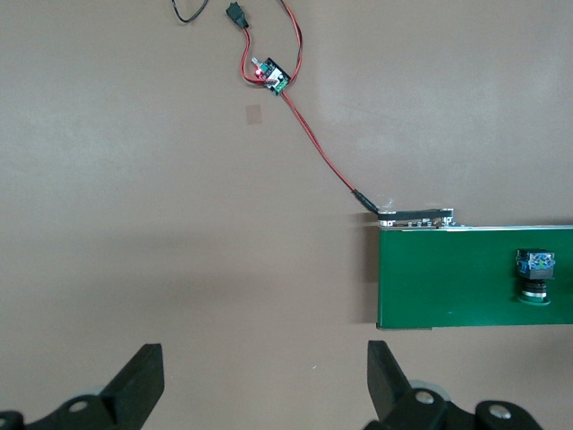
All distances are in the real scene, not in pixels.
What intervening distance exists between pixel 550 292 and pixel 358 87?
0.42 m

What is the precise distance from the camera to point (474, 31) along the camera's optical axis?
526 millimetres

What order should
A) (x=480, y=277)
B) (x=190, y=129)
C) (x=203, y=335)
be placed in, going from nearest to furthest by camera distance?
(x=480, y=277) < (x=190, y=129) < (x=203, y=335)

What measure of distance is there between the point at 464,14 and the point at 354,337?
541mm

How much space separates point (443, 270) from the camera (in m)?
0.51

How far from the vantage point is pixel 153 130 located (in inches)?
21.66

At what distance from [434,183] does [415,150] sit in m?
0.06

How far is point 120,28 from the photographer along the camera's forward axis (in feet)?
1.74

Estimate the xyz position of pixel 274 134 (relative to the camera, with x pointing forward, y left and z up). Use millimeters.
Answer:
(550, 24, 133)

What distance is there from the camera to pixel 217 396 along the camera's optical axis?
2.005 ft

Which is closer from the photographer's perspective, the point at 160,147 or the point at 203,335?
the point at 160,147

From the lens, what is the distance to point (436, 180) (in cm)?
55.7

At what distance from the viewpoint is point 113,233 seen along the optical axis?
0.57 m

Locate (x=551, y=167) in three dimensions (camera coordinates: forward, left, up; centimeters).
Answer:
(55.3, -42.3, 8.3)

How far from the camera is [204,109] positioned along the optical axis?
54.5cm

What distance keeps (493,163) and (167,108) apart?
1.728 feet

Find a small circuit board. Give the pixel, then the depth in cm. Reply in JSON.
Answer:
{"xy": [273, 77], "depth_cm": 52.8}
